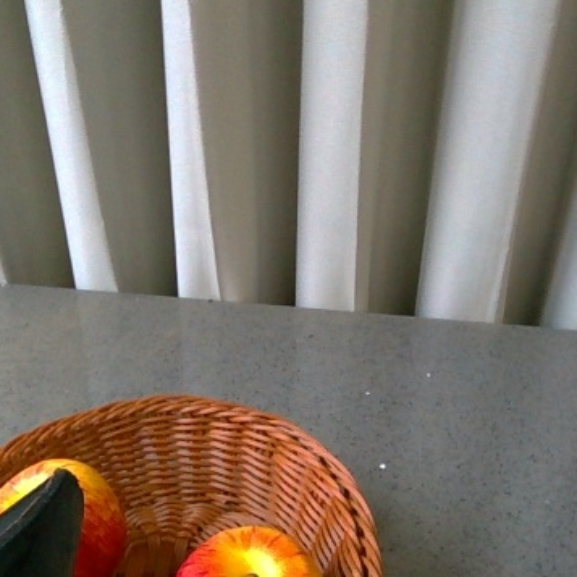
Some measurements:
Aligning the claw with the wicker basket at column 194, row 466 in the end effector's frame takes 0.063 meters left and 0.202 meters down.
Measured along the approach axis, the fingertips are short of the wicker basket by 0.252 meters.
